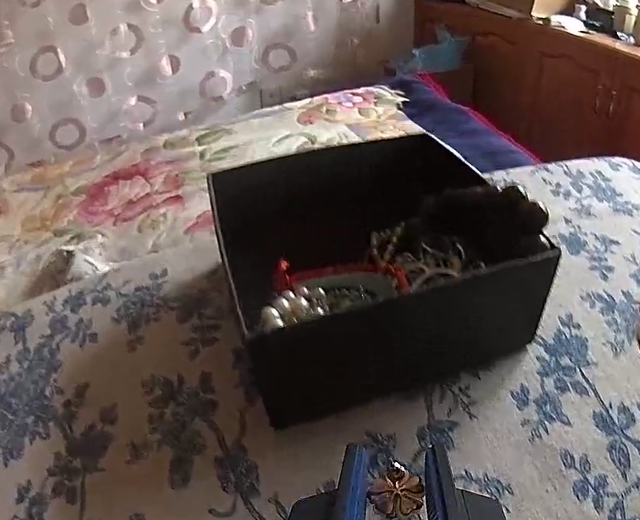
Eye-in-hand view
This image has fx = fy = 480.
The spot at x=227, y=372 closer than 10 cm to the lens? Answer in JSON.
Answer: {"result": false}
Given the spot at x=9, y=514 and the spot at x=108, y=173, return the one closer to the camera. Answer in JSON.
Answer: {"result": "spot at x=9, y=514"}
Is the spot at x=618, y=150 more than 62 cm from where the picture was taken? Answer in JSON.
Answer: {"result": true}
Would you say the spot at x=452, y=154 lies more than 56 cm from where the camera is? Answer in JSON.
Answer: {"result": false}
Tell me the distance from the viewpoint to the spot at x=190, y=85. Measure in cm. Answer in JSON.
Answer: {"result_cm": 187.4}
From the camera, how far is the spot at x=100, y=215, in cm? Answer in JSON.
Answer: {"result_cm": 96.7}
